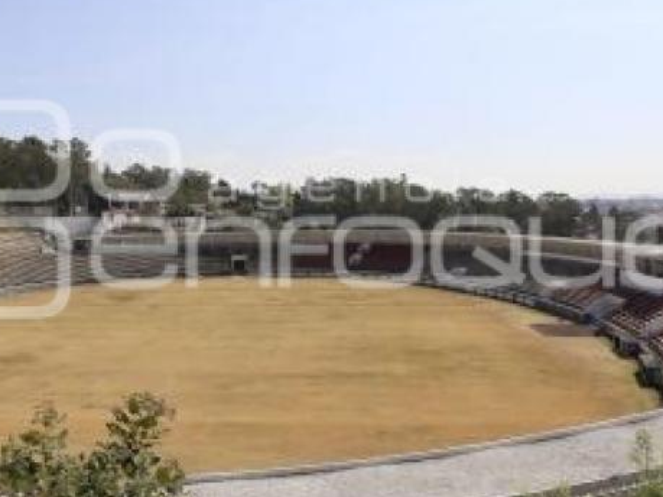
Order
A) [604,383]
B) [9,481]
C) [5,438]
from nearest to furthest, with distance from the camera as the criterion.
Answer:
[9,481], [5,438], [604,383]

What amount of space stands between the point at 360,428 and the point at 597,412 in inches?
216

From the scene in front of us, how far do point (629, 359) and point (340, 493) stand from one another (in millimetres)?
20440

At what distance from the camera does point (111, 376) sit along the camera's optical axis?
2700cm

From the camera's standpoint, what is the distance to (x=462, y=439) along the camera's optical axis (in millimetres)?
20041

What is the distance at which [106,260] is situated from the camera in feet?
177

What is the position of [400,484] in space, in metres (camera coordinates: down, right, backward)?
(2.83, 0.82, -12.18)

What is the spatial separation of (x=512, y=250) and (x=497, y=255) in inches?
48.6

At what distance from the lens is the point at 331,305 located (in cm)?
4268

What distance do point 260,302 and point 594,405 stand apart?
891 inches

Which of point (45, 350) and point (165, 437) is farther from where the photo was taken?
point (45, 350)

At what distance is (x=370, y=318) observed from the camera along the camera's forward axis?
38550 millimetres

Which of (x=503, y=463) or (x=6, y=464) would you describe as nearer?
(x=6, y=464)

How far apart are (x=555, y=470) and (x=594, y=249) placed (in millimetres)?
32736

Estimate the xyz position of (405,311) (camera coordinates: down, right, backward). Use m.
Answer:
(2.53, 2.95, -40.78)

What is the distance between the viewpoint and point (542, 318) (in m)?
39.7

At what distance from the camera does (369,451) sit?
19.1 m

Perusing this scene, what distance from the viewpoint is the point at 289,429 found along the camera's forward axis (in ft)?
68.8

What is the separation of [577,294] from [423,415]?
21.6 meters

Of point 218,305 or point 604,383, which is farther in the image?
point 218,305

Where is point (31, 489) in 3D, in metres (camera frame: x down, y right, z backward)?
(2.28, -2.84, -9.30)

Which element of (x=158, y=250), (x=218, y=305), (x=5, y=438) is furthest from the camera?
(x=158, y=250)

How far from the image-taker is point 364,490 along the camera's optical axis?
11984 millimetres
